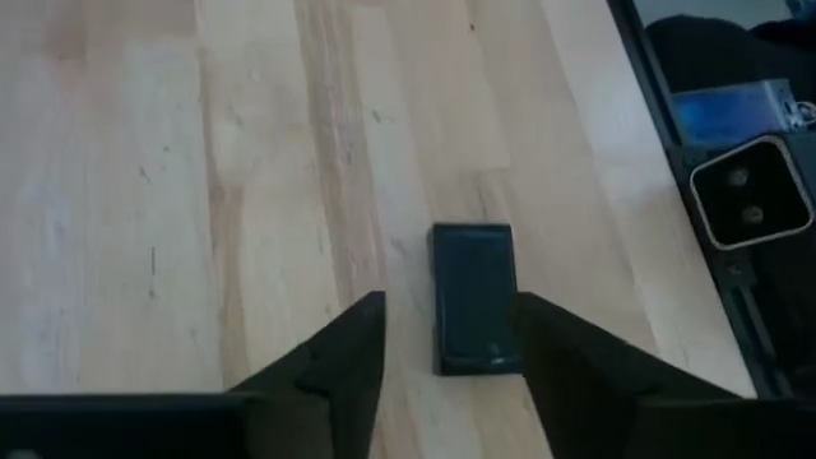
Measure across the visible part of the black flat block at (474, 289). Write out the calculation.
Real span ≈ 6.1 cm
Edges: (471, 223), (478, 373)
Span in pixels = sqrt((478 - 471)^2 + (373 - 223)^2) = 150 px
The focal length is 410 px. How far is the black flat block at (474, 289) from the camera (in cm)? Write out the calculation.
Distance from the camera = focal length * real span / span in pixels = 410 * 6.1 / 150 = 16.7 cm
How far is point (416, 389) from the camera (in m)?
0.17
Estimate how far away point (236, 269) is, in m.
0.17
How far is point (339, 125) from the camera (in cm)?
19.9
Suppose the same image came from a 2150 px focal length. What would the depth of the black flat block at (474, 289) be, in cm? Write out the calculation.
Distance from the camera = focal length * real span / span in pixels = 2150 * 6.1 / 150 = 87.4 cm
